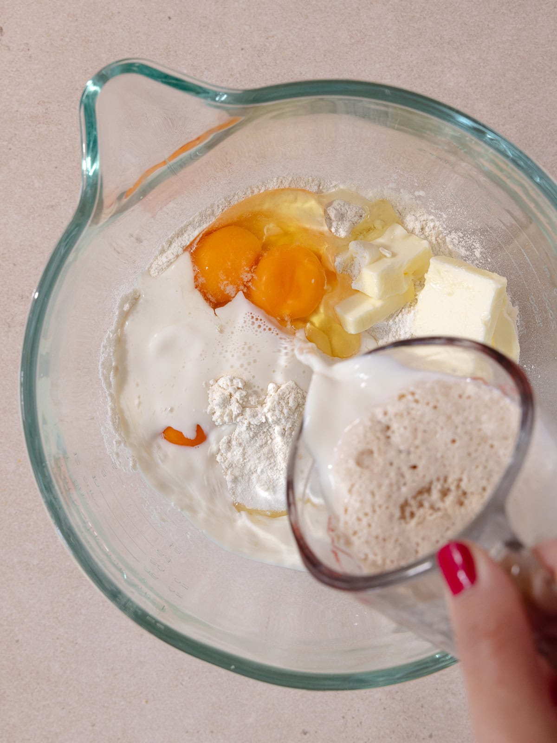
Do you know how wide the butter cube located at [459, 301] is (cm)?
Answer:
3.8 cm
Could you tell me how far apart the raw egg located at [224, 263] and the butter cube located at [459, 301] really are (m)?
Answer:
0.108 m
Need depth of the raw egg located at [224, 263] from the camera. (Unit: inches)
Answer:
15.0 in
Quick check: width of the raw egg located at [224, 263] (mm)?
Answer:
38 mm
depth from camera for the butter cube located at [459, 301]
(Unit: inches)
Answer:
14.1 in
